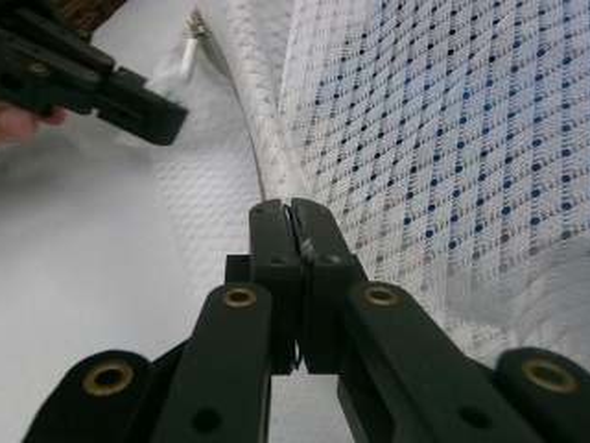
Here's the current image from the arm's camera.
depth from camera for pixel 303,139
Give it in centimeters. Digits only.
20.0
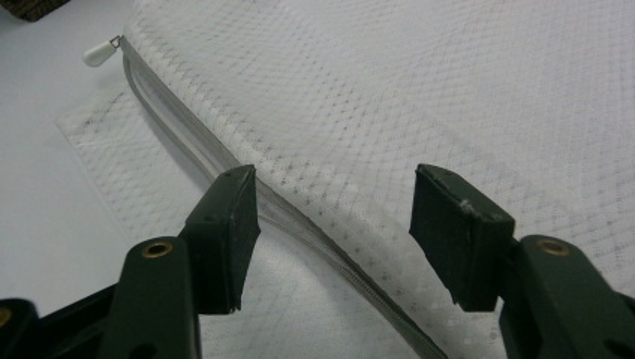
depth from camera for pixel 268,150
Give it in centimeters. Digits only.
14.2
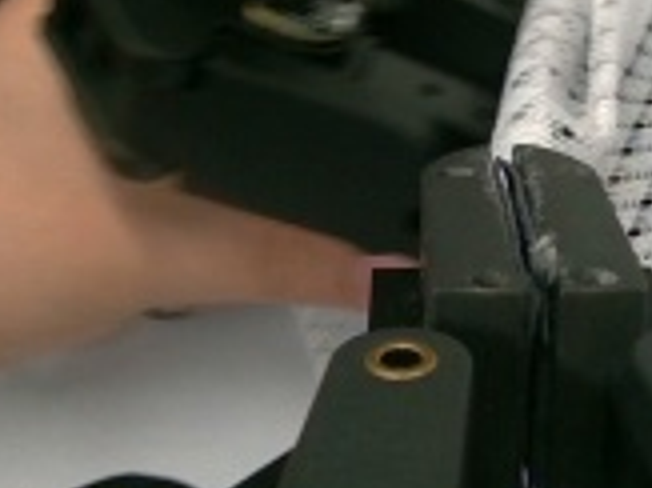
depth from camera for pixel 34,210
Give it in centimeters. Digits only.
16.9
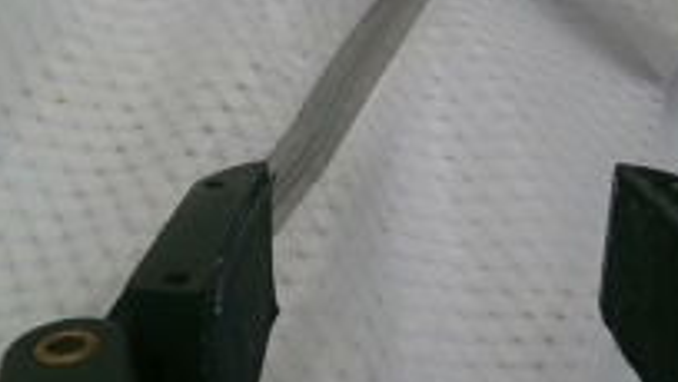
depth from camera for pixel 666,347
Give it in centimeters. Digits only.
8.7
